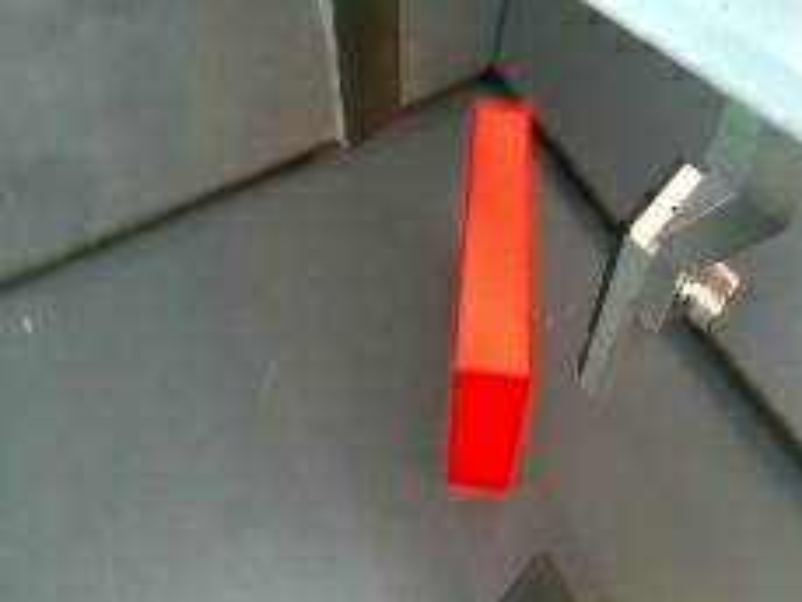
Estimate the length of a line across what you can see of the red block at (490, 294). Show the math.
Actual size ~ 2.3 cm
Edges: (460, 293), (530, 297)
Size in the image = sqrt((530 - 460)**2 + (297 - 293)**2) = 70 px
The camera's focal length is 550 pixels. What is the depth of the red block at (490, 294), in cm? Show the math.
Depth = focal length * actual size / size in the image = 550 * 2.3 / 70 = 18.1 cm
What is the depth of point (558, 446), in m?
0.23
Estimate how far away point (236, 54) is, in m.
0.28
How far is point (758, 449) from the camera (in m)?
0.23
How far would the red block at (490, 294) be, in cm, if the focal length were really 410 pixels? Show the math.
Depth = focal length * actual size / size in the image = 410 * 2.3 / 70 = 13.5 cm
